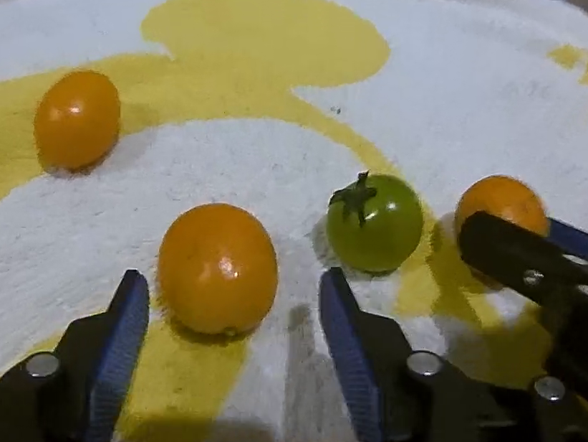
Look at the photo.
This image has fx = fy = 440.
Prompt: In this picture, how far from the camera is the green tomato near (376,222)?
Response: 13.8 cm

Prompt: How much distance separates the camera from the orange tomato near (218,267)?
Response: 12.4 cm

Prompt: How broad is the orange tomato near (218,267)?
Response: 3.7 cm

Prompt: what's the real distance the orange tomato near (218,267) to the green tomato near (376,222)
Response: 5.4 cm

